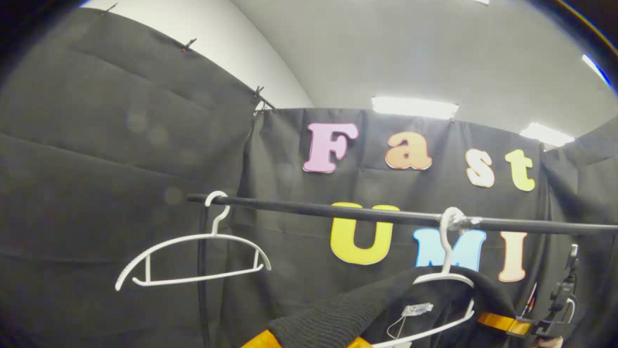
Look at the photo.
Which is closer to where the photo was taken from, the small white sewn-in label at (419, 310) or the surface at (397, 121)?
The small white sewn-in label at (419, 310).

